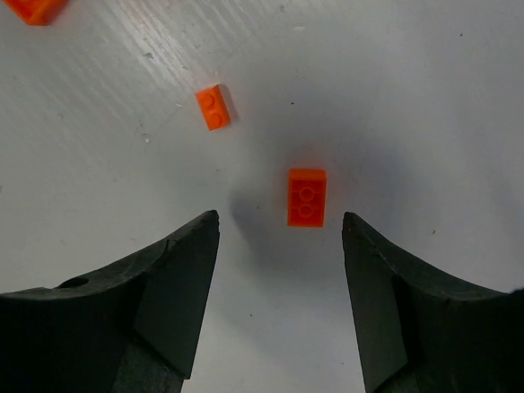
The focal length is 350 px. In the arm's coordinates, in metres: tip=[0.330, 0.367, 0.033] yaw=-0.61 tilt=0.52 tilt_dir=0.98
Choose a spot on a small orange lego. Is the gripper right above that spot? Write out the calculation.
Small orange lego: pixel (209, 99)
Spot straight below the gripper: (280, 203)
Offset right in the picture ≈ -0.027 m
Offset up in the picture ≈ 0.049 m
Picture right, in the arm's axes = (cos(yaw), sin(yaw)) = (cos(-0.61), sin(-0.61)) = (0.820, -0.573)
Picture up, in the arm's axes = (-sin(yaw), cos(yaw)) = (0.573, 0.820)
Move = offset right × picture right + offset up × picture up = -0.027 × (0.820, -0.573) + 0.049 × (0.573, 0.820) = (0.006, 0.056) m
New position = tip + move = (0.330, 0.367) + (0.006, 0.056) = (0.336, 0.423) m
Length of the move = √(0.006² + 0.056²) = 0.056 m
Lined up (within 0.02 m)? 0.056 ≥ 0.02, so no
